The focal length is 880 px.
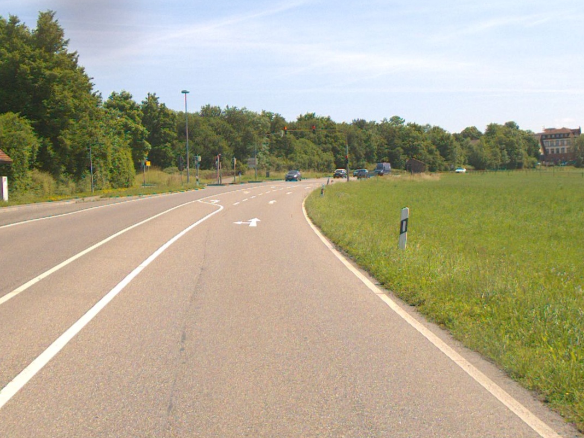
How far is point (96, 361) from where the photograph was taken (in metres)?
7.21

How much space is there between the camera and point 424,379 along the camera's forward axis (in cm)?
673

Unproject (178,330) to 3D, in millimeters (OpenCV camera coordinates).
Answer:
(-1107, 1036, 8630)

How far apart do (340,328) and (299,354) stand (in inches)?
53.9

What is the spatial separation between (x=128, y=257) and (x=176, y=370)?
9.65m

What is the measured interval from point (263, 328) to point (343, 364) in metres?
1.69

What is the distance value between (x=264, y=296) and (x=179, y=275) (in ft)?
8.40

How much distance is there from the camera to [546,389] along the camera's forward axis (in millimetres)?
6469

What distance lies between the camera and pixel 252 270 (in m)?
14.4

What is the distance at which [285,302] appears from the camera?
1069 cm

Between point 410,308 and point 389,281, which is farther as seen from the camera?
point 389,281

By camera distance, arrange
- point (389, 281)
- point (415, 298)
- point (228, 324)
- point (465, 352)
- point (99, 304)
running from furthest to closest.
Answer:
point (389, 281)
point (415, 298)
point (99, 304)
point (228, 324)
point (465, 352)

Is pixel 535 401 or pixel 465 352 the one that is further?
pixel 465 352

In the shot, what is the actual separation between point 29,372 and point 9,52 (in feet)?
193

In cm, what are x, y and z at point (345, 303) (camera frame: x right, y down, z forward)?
(65, 97, 1077)

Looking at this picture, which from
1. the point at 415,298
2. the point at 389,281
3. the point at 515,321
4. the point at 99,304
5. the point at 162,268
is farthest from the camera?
the point at 162,268

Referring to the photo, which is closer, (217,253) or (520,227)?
(217,253)

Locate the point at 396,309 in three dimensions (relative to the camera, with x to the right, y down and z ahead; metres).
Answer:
(1.19, 0.99, 10.24)

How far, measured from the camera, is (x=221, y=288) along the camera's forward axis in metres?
12.0

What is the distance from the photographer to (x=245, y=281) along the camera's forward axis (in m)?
12.6

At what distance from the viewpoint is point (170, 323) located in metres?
9.05

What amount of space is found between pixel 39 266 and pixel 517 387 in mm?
9899

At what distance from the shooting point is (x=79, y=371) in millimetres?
6757
